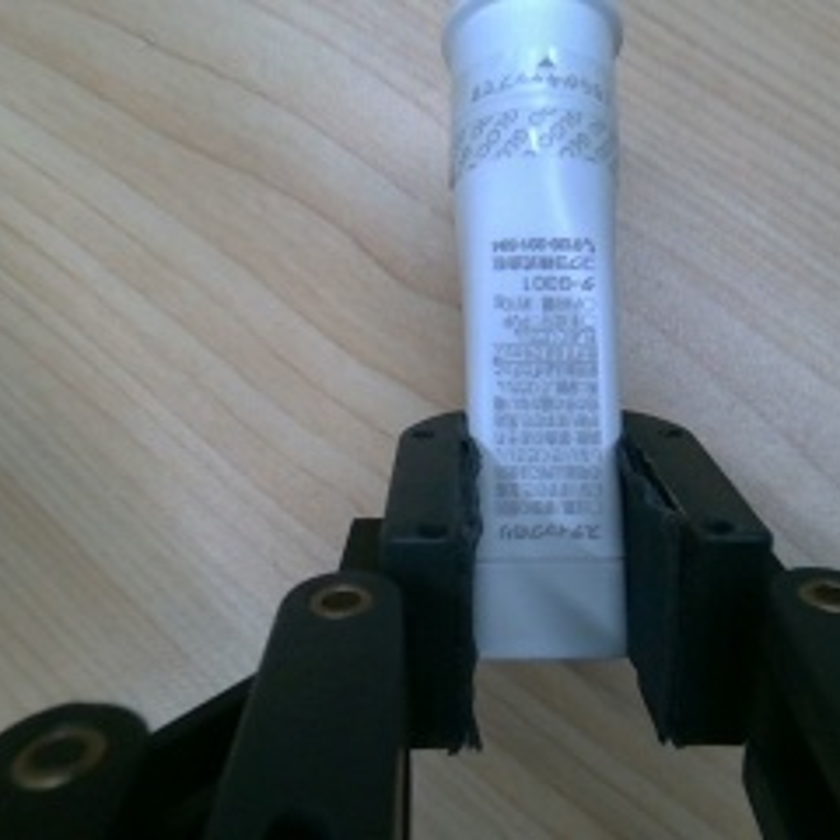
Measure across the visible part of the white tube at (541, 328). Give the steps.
Actual span ≈ 1.7 cm
Opposite edges: (466, 329), (613, 328)
Span in pixels = √((613 − 466)² + (329 − 328)²) = 147 px
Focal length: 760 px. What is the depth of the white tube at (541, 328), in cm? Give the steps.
Depth = focal length × actual span ÷ span in pixels = 760 × 1.7 ÷ 147 = 8.8 cm
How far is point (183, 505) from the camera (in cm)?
12.6
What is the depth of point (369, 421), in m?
0.129
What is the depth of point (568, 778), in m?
0.117
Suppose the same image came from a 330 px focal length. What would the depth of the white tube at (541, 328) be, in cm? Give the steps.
Depth = focal length × actual span ÷ span in pixels = 330 × 1.7 ÷ 147 = 3.8 cm
